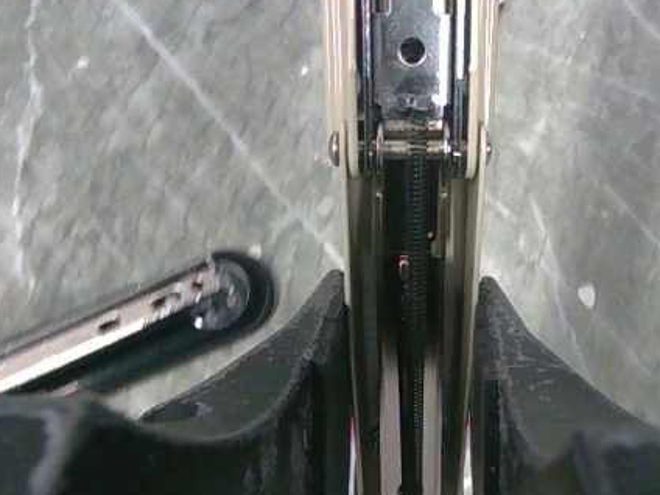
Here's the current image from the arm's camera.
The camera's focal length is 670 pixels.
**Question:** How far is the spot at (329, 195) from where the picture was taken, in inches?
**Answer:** 13.0

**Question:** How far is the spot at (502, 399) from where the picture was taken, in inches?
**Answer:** 3.2

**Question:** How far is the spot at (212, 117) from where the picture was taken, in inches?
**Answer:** 13.5

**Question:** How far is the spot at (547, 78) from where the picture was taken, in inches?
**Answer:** 13.4

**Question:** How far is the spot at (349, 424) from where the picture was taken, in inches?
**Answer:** 4.4

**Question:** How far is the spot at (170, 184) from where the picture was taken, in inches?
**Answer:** 13.2

